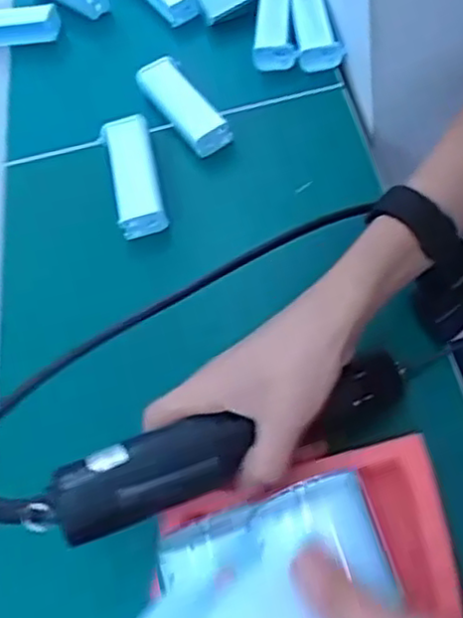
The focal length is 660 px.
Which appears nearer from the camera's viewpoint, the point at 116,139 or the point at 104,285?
the point at 116,139

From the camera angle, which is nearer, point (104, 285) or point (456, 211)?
point (456, 211)

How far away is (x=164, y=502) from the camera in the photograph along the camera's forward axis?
14.25 inches

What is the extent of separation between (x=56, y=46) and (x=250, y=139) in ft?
0.81

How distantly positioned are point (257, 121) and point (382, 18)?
14.7 centimetres

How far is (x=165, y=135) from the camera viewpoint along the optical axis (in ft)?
1.87

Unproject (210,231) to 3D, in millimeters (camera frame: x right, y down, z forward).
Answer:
(-18, -72, 599)

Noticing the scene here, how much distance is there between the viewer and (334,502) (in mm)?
299

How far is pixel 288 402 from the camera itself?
0.36 meters

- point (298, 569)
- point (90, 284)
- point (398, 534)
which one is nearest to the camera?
point (298, 569)

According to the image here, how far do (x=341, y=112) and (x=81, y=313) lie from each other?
286 mm

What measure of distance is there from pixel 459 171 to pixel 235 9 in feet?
1.09

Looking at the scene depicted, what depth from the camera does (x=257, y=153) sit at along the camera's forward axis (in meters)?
0.58

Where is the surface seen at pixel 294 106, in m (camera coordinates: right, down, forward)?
(0.055, -0.180, 0.560)

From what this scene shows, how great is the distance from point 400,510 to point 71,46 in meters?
0.54

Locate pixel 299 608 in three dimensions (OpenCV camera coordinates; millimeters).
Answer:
(27, 105, 265)

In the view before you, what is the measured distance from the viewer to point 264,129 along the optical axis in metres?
0.57

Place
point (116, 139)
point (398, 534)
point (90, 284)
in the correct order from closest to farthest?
point (398, 534)
point (116, 139)
point (90, 284)

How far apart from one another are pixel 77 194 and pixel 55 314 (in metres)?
0.10

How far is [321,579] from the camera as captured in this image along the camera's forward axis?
0.28 m

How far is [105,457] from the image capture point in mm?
360

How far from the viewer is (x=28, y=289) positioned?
0.59m

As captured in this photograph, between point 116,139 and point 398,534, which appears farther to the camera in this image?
point 116,139
